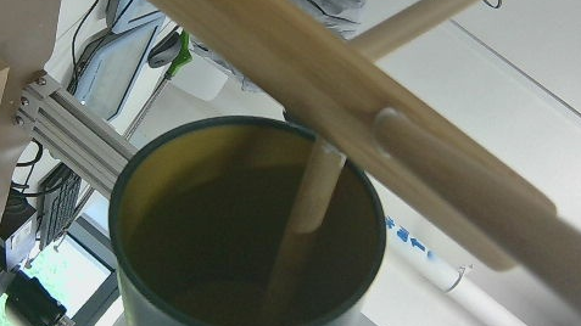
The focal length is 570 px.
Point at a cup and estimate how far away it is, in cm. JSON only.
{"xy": [202, 198], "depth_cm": 19.8}
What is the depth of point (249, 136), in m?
0.185
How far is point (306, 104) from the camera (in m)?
0.151
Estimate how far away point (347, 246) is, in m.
0.176
